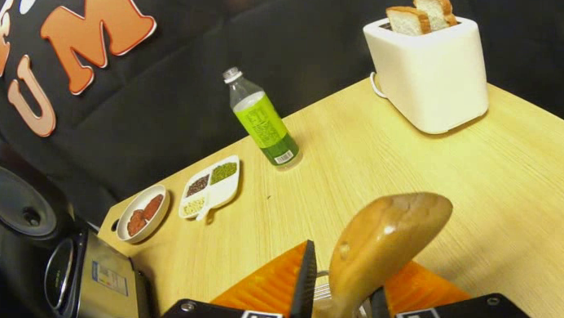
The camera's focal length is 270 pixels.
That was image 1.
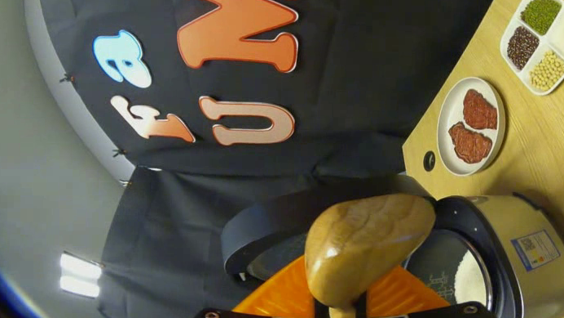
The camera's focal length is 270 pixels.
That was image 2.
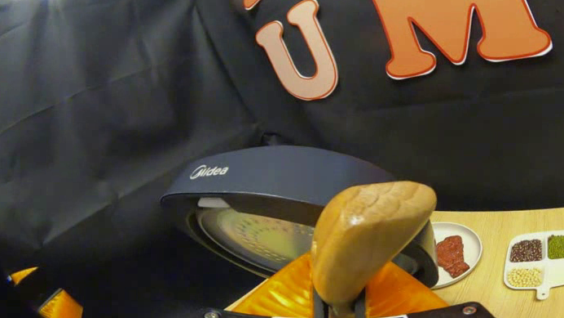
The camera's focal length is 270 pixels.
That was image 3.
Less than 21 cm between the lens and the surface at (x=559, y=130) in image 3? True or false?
False
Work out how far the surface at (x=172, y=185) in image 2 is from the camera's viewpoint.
110.5 cm
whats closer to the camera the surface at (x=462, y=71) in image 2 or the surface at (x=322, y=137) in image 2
The surface at (x=462, y=71) in image 2
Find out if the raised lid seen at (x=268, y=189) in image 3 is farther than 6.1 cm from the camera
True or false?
True
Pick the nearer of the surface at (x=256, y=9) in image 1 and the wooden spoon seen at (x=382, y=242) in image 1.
The wooden spoon seen at (x=382, y=242) in image 1
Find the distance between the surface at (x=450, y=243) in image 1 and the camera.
19.5 cm
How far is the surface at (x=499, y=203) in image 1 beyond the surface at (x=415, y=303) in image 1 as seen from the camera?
11.1 cm
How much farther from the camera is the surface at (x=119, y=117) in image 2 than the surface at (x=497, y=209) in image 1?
64.5 cm
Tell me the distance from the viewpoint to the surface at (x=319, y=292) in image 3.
9.7 cm
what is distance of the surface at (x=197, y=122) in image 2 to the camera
79.3 cm
